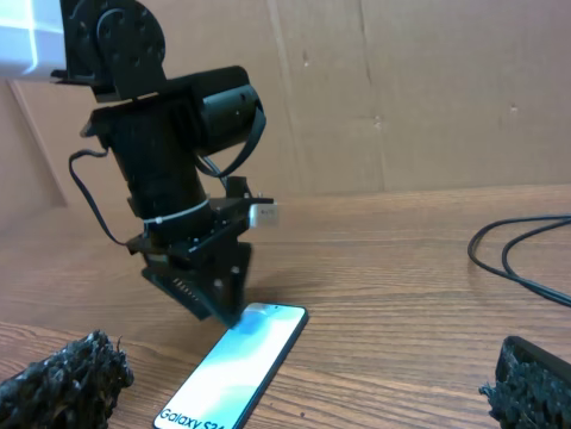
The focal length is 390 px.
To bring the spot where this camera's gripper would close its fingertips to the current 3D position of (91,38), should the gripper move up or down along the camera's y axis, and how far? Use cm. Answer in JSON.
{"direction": "up", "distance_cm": 14.7}

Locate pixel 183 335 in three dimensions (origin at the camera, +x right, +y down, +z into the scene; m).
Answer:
(-0.111, 0.133, 0.434)

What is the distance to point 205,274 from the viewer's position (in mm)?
314

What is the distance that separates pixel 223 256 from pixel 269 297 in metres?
0.152

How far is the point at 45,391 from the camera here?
0.071m

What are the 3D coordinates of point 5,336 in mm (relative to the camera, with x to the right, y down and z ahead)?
(-370, 162, 535)

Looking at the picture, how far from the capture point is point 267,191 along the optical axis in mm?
733

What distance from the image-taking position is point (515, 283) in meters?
0.368

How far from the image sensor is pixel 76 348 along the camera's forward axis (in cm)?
8.2

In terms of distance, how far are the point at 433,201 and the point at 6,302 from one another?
0.679m

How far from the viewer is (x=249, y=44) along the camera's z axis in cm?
61.6

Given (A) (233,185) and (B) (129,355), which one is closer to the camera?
(A) (233,185)

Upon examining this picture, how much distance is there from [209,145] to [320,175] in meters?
0.384

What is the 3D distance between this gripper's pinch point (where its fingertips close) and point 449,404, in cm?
23.7

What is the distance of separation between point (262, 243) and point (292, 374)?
0.866 feet

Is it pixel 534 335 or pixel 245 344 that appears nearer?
pixel 534 335

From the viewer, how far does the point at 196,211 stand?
1.014 feet

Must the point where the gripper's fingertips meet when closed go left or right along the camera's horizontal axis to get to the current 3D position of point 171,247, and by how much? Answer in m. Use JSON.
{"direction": "left", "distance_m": 0.094}

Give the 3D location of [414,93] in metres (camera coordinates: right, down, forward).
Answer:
(0.188, -0.176, 0.549)

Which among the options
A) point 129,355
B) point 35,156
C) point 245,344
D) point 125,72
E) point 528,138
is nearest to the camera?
point 125,72

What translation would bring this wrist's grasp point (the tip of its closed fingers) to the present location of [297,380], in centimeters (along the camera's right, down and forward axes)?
(0.5, 10.9, 23.9)

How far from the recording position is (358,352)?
344mm

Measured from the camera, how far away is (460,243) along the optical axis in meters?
0.451

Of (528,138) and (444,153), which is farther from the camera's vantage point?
(444,153)

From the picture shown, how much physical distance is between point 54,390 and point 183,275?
0.789 feet

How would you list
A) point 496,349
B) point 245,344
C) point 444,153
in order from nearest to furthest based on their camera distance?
point 496,349 < point 245,344 < point 444,153

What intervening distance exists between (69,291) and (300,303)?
0.385 meters
